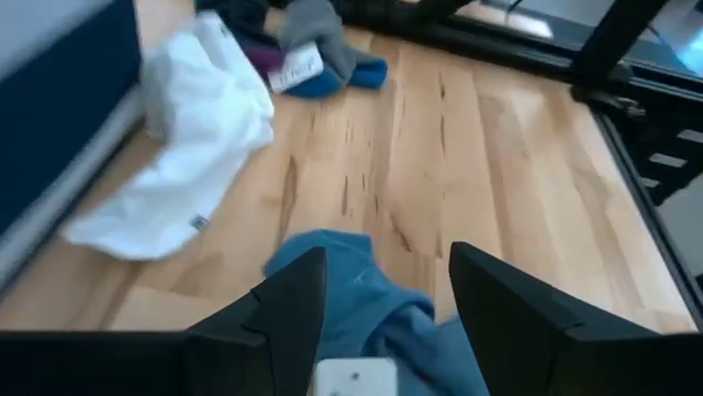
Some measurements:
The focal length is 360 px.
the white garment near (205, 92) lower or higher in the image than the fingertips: Higher.
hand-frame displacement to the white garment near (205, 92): 107 millimeters left; 43 millimeters up; 143 millimeters forward.
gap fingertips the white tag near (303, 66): 255 millimeters.
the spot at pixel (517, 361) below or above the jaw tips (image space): Below.
